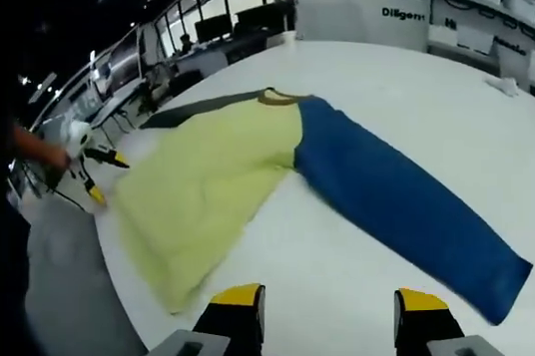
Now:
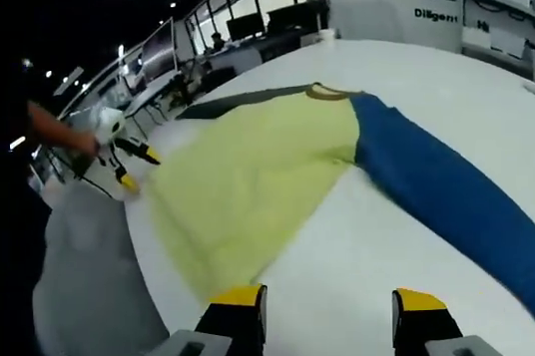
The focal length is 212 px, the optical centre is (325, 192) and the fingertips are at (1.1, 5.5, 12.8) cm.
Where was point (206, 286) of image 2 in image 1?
[168, 293]
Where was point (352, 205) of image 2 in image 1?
[290, 210]
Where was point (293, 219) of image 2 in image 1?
[236, 226]
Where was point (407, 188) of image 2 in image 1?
[344, 192]
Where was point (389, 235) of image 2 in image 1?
[324, 238]
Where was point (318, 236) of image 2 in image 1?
[258, 241]
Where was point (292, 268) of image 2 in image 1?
[235, 273]
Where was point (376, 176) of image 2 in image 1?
[314, 180]
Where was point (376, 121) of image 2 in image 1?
[320, 125]
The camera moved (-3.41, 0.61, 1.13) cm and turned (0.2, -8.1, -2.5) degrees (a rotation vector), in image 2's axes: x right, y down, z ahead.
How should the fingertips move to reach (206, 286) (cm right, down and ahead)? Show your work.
Same point in image 1: (168, 293)
Lens distortion: too large to triangulate
Depth by eye ~ 17.0 cm
Right of the camera ~ -11.7 cm
Down from the camera ~ 9.3 cm
From the fingertips = (right, down, depth) - fingertips = (-11.7, 9.3, 17.0) - (1.1, 5.5, 12.8) = (-12.8, 3.8, 4.2) cm
If I closed now, would that point be between the fingertips? no
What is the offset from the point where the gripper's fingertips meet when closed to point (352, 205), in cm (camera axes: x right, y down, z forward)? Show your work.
Same point in image 1: (290, 210)
Lens distortion: small
Corrected for the turn = (290, 210) rotated by (-0.2, 8.1, 2.5) degrees = (320, 210)
Parallax in x = 320 - 352 = -32 px
Pixels from centre = 320 - 325 = -5 px
Depth = (focal length * move right - pixels from centre * move ahead) / parallax = (212 * (-3.41) - (-5) * 1.13) / (-32) = (-722.92 - (-5.65)) / (-32) = -717.27 / (-32) = 22.4 cm
Right of the camera = (x - centre x) * depth / focal length = (352 - 325) * 22.4 / 212 = 2.9 cm
Down from the camera = (y - centre y) * depth / focal length = (205 - 192) * 22.4 / 212 = 1.4 cm
From the fingertips = (right, down, depth) - fingertips = (2.9, 1.4, 22.4) - (1.1, 5.5, 12.8) = (1.8, -4.1, 9.6) cm
If I closed now, would that point be between the fingertips? no
